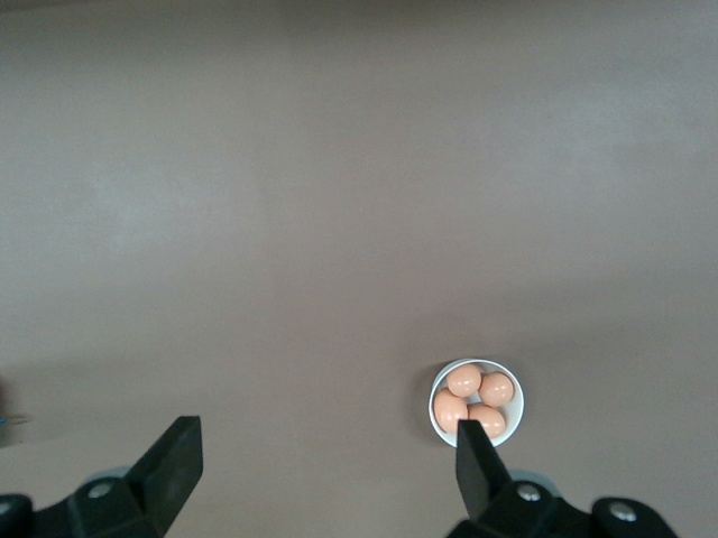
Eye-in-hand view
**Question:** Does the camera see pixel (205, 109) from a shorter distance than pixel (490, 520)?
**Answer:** no

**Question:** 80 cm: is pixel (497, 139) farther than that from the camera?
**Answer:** no

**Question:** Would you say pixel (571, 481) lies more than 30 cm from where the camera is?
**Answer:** yes

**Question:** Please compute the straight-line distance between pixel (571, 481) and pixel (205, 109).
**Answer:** around 68.9 cm

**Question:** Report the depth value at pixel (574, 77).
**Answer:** around 53.7 cm

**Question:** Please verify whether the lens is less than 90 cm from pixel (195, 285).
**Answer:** yes

